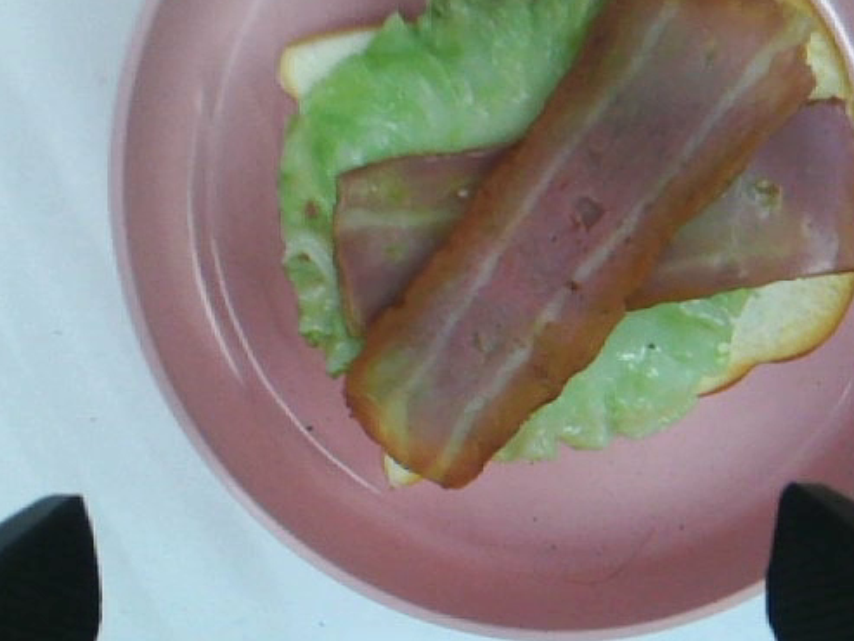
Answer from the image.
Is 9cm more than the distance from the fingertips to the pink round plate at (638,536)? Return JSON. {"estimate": false}
